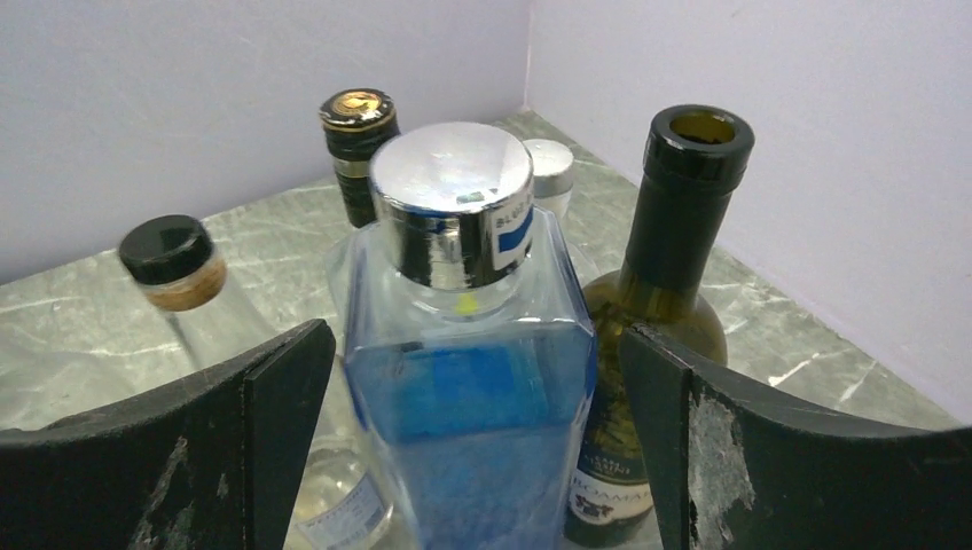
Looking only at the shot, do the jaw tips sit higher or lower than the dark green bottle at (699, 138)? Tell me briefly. In the shot, the jaw tips appear lower than the dark green bottle at (699, 138).
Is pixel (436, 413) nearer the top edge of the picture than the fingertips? No.
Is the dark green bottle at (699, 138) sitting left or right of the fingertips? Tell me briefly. To line up with the dark green bottle at (699, 138), the gripper must shift right.
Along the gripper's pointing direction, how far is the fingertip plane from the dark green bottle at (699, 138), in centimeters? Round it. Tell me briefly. To be level with the dark green bottle at (699, 138), the gripper must still advance 5cm.
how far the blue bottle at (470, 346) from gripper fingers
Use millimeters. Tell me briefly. Straight-line range from the fingertips to the blue bottle at (470, 346): 37mm.
